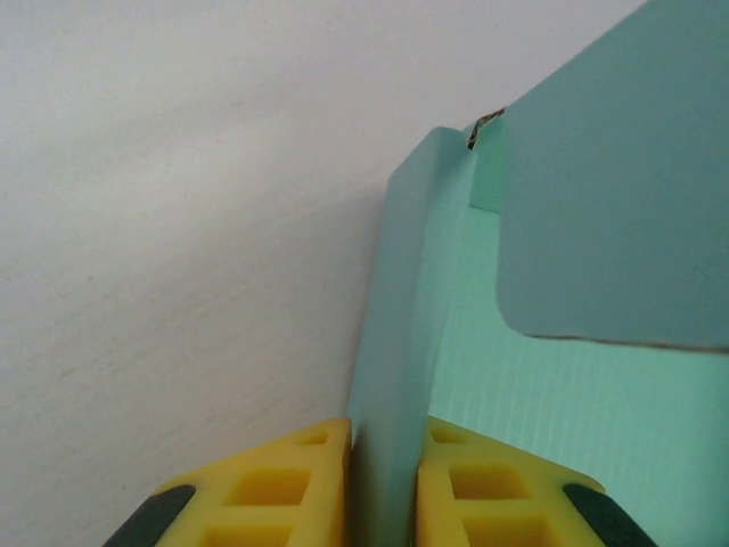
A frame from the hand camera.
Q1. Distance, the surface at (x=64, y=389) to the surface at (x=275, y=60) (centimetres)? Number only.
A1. 8.5

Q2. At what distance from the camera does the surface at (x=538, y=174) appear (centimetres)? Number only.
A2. 6.7

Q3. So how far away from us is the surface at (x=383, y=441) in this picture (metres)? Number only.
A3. 0.074

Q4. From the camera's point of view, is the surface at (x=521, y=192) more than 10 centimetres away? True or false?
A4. false

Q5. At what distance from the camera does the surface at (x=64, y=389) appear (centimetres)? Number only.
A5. 8.7

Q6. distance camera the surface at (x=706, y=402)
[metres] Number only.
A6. 0.132

